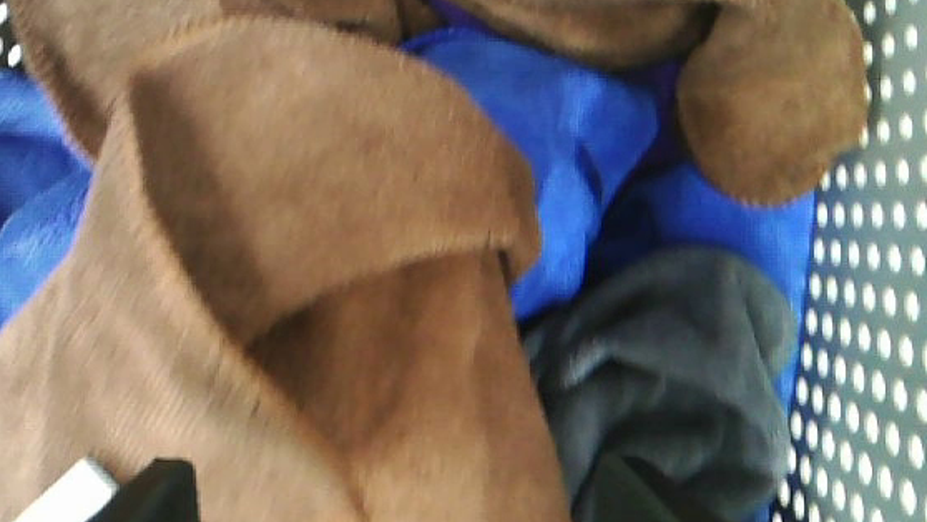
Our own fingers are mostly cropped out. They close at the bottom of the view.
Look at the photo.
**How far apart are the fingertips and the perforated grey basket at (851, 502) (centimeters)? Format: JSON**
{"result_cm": 14.2}

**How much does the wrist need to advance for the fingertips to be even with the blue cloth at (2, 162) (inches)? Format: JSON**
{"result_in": 4.7}

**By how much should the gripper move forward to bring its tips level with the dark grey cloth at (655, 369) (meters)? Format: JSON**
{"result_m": 0.091}

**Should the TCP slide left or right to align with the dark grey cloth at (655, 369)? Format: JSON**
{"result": "right"}

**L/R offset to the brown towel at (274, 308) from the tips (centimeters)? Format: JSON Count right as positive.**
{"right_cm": -2.2}

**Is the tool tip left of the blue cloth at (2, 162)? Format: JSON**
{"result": false}

